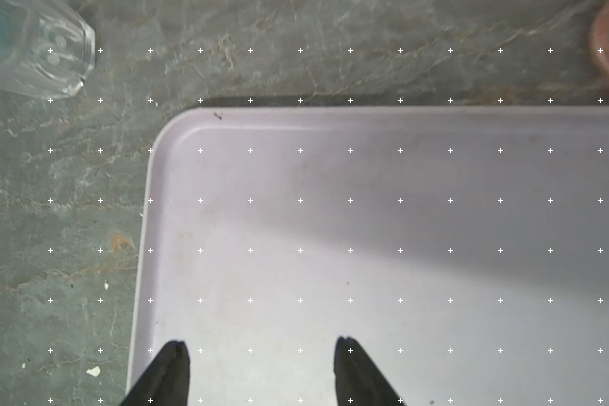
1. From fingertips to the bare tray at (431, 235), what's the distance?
114 millimeters
